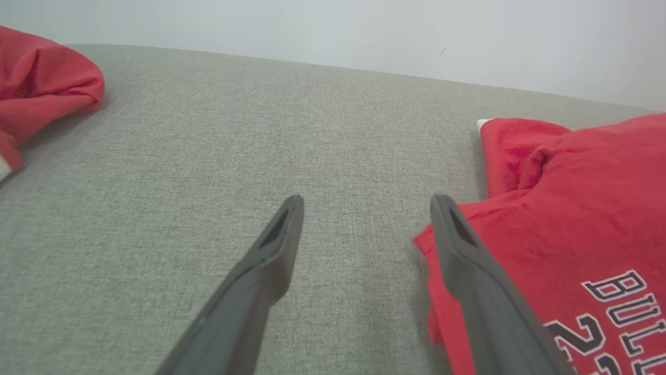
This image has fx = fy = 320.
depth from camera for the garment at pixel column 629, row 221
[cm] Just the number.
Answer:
15.1
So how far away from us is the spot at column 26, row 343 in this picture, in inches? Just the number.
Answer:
5.4
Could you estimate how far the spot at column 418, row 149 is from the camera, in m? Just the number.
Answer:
0.258
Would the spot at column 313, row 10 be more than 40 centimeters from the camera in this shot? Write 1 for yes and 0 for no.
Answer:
1
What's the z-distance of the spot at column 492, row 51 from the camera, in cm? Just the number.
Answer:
58.1
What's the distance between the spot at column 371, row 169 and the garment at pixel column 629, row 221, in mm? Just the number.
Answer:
157
